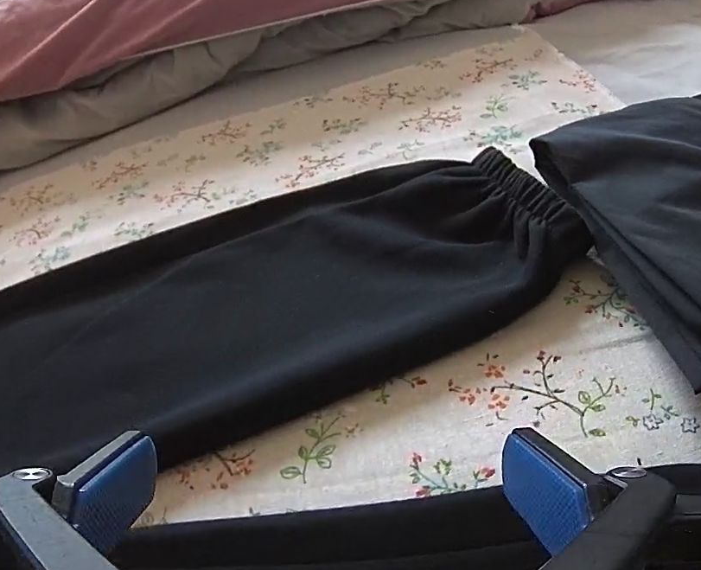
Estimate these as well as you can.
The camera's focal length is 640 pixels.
Pixel x=597, y=16 is more remote from the camera than pixel x=47, y=227 by 10.2 cm.
Between pixel x=459, y=361 and pixel x=259, y=504, the one closer to the camera is pixel x=259, y=504.
Pixel x=588, y=239 sits 35.8 cm from the camera.
Measured from the camera, pixel x=649, y=190 is 32.6 cm away.
Relative to the camera, pixel x=306, y=102 sits at a depth of 65.3 cm.
